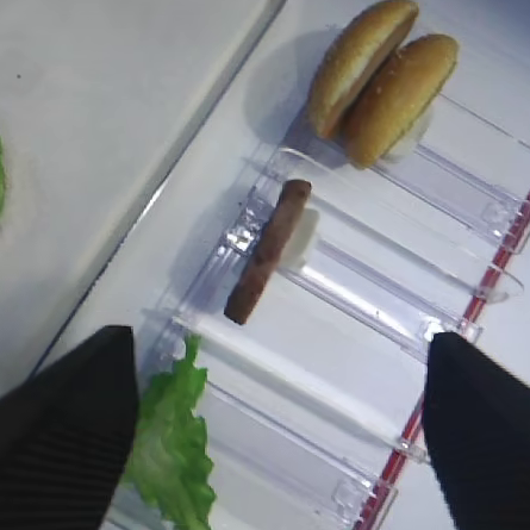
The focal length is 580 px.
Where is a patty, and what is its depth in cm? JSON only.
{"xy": [268, 251], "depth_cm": 29.7}
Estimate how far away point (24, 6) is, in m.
0.400
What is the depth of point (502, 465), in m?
0.087
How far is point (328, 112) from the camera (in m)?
0.328
